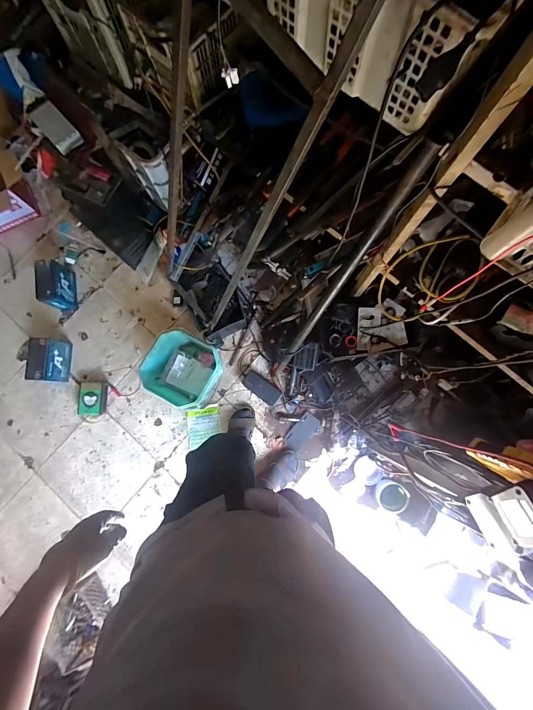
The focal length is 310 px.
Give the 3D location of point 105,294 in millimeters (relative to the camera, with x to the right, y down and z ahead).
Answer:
(-781, -293, 1499)

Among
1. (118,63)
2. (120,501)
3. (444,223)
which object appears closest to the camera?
(444,223)

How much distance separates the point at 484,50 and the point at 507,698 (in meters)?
1.795

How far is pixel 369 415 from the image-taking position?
4.503 feet

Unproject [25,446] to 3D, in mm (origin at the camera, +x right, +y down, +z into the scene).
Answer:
(-1093, 413, 1401)

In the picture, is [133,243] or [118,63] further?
[133,243]

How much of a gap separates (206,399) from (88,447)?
0.572 m

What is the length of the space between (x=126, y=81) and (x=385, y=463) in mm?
1611

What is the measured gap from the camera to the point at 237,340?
1442mm

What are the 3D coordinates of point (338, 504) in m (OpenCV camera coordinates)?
(0.315, 0.650, 1.346)

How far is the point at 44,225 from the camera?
154.2 cm

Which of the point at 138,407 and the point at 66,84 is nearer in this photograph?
the point at 66,84

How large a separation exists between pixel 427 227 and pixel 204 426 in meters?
1.125

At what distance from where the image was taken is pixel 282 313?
1.460 metres

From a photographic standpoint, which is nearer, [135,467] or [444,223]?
[444,223]

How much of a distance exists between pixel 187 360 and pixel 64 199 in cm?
106.4

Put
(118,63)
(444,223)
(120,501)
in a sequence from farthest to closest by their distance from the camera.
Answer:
(120,501) > (118,63) > (444,223)

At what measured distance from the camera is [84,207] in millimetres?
1288

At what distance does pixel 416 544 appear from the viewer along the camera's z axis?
129.5cm

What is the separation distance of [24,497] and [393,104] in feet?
6.073

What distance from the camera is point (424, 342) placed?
1.279 metres

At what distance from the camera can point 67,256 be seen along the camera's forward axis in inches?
58.89

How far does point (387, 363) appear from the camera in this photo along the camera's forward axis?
1.317 m
